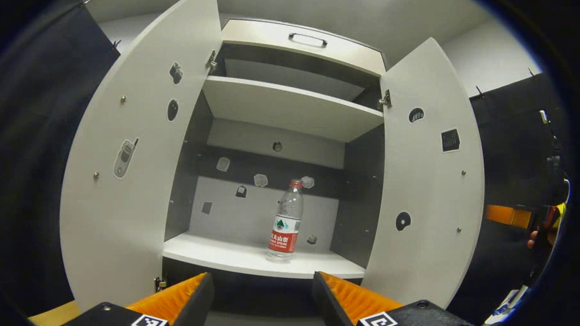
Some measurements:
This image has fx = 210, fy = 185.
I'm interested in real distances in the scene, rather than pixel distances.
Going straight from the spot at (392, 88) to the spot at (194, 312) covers 59.7 centimeters.
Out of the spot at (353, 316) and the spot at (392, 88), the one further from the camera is the spot at (392, 88).
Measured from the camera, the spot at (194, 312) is 7.9 centimeters away.
